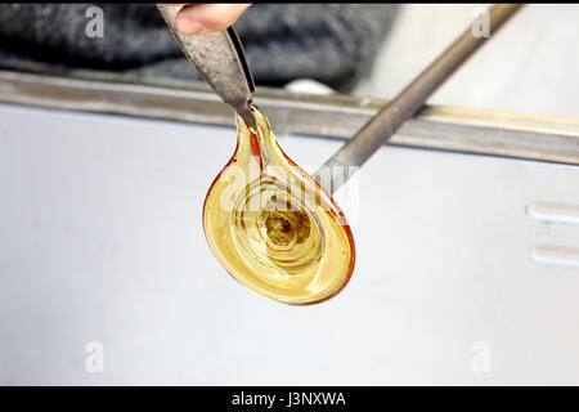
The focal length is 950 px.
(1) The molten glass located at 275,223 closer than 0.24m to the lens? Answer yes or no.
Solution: no
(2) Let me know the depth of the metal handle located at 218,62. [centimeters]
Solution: ~45.1cm
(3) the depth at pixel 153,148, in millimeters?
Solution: ~650mm
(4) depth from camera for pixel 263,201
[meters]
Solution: ~0.501m
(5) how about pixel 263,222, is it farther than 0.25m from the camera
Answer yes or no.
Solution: yes
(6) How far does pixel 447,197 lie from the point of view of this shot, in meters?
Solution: ~0.638m
